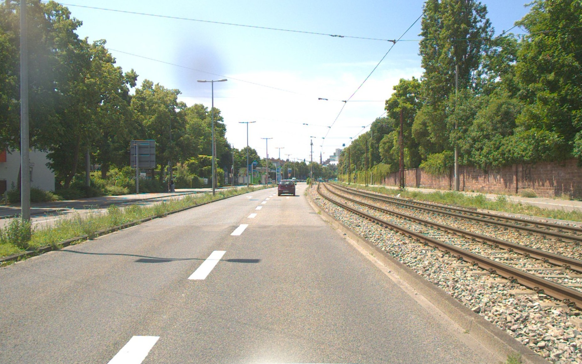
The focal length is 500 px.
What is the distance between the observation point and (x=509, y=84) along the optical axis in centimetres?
3813

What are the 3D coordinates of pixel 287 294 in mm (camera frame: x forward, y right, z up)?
(6923, -46, -1464)

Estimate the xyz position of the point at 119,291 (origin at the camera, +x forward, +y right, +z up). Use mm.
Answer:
(6982, -2369, -1447)

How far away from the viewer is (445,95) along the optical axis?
150ft

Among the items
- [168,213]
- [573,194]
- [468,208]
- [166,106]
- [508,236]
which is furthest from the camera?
[166,106]

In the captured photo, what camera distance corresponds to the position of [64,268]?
29.4 feet

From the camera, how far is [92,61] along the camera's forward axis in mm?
42261

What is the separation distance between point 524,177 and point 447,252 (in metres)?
24.5

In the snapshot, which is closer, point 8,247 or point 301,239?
point 8,247

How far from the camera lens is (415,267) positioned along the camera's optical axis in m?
8.45

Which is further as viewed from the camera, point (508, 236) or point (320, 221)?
point (320, 221)

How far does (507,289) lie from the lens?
648cm

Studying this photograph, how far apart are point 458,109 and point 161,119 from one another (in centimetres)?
4398

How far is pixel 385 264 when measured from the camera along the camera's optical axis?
361 inches

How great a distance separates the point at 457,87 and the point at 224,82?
65.5 ft

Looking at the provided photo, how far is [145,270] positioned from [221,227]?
812cm

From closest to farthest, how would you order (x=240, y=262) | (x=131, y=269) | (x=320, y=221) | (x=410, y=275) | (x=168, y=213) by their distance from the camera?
(x=410, y=275), (x=131, y=269), (x=240, y=262), (x=320, y=221), (x=168, y=213)

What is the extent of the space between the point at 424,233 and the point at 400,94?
5065cm

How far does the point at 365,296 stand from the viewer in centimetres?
677

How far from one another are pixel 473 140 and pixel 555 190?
12190 millimetres

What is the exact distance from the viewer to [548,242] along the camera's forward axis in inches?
426

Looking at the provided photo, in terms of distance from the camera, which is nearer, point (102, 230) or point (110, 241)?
point (110, 241)

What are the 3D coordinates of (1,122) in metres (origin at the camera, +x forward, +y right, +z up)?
(32.78, -18.82, 3.66)
